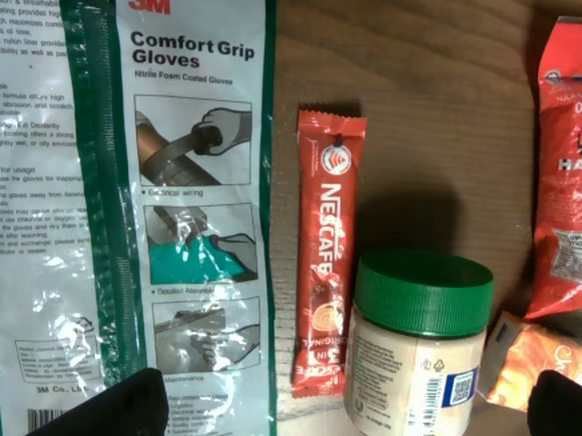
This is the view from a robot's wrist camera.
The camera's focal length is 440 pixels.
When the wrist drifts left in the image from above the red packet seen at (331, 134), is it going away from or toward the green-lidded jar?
away from
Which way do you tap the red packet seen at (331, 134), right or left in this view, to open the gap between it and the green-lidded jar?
left
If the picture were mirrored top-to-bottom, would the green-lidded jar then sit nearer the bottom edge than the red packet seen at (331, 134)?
no
